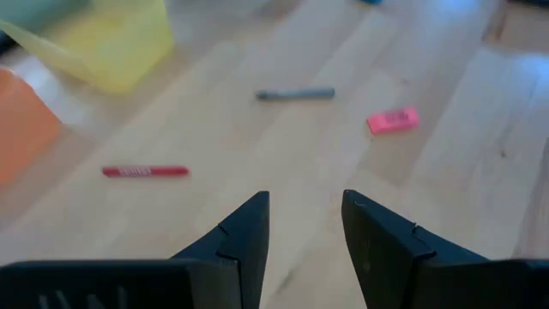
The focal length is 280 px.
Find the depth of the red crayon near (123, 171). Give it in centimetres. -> 28.1 centimetres
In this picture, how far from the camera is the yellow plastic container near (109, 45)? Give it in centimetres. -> 29.0 centimetres
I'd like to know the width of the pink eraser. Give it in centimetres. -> 2.3 centimetres
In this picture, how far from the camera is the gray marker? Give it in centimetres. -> 31.5 centimetres
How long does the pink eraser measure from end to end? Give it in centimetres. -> 5.3 centimetres
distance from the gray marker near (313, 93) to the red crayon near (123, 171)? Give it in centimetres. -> 21.8 centimetres
